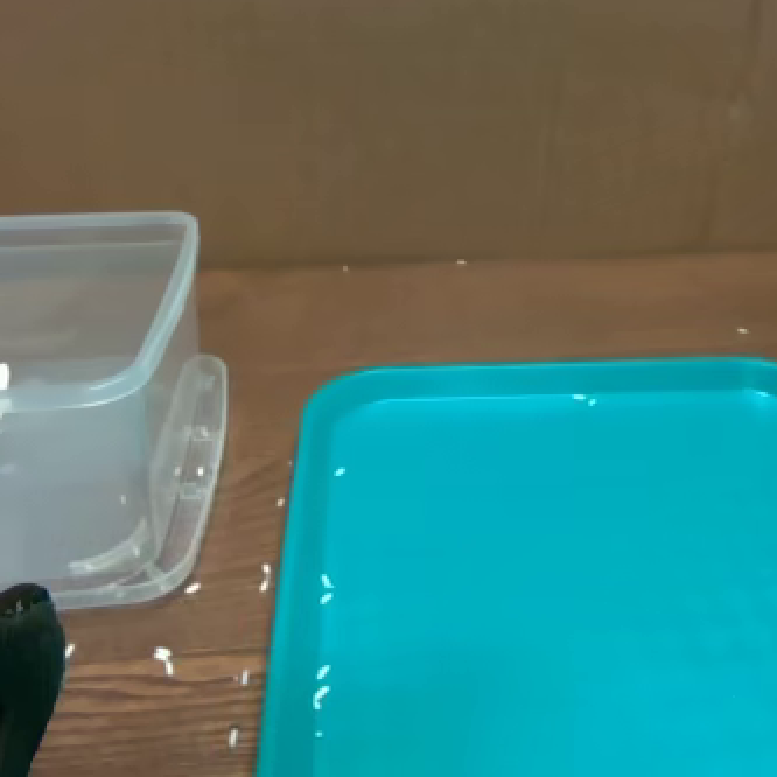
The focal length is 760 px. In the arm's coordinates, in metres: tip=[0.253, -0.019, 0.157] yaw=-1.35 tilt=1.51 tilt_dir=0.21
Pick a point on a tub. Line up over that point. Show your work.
Tub: at (124, 407)
Going straight down, the gripper lands: below the picture
Error right in the picture ~ -0.102 m
Error up in the picture ~ 0.155 m
Picture right, in the arm's axes = (cos(yaw), sin(yaw)) = (cos(-1.35), sin(-1.35)) = (0.219, -0.976)
Picture up, in the arm's axes = (-sin(yaw), cos(yaw)) = (0.976, 0.219)
Move = error right * picture right + error up * picture up = -0.102 * (0.219, -0.976) + 0.155 * (0.976, 0.219) = (0.129, 0.133) m
Target = tip + move = (0.253, -0.019) + (0.129, 0.133) = (0.382, 0.114) m
Distance to move = sqrt(0.129**2 + 0.133**2) = 0.185 m
Already lined up (within 0.02 m)? 0.185 >= 0.02, so no
